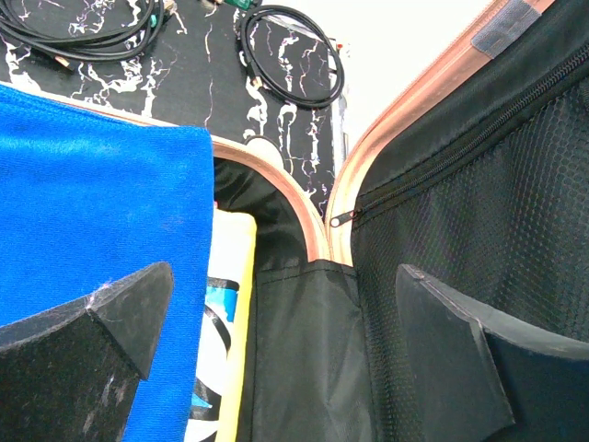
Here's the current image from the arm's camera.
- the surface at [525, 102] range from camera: 21.3 cm
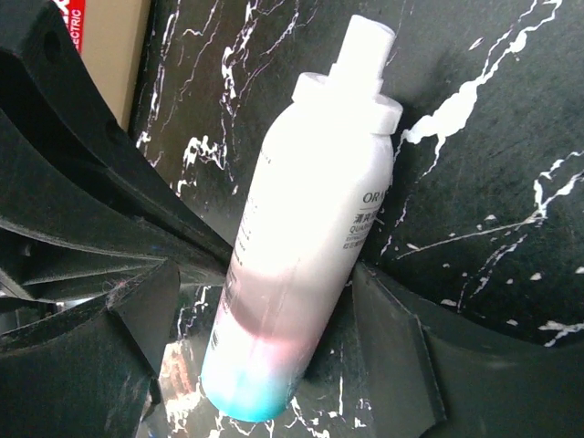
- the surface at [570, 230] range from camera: 9.9 cm
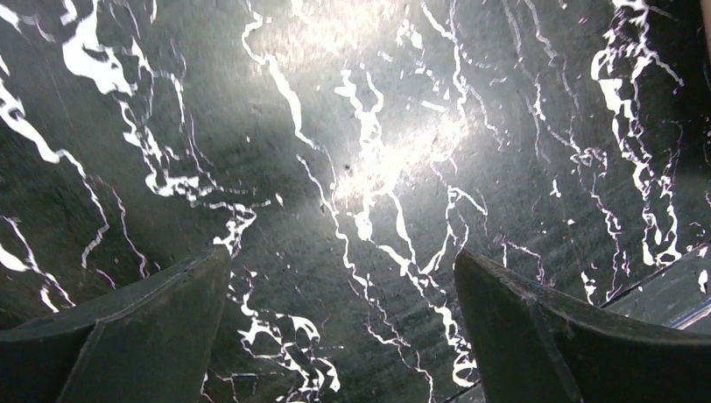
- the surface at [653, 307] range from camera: 37.0 cm
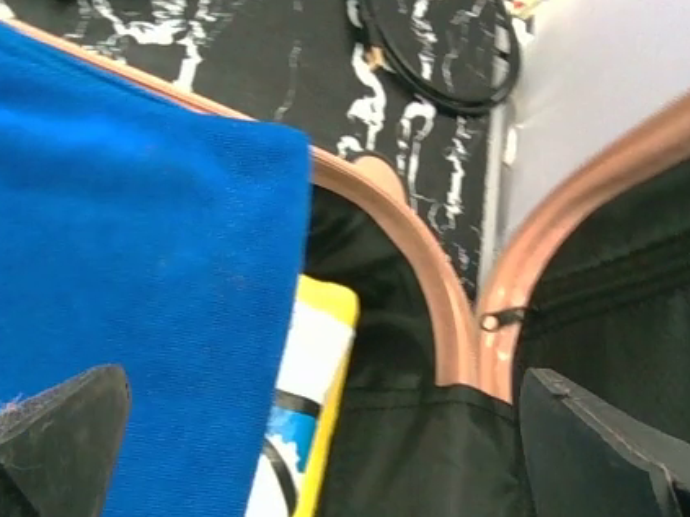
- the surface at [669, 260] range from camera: 28.2 cm
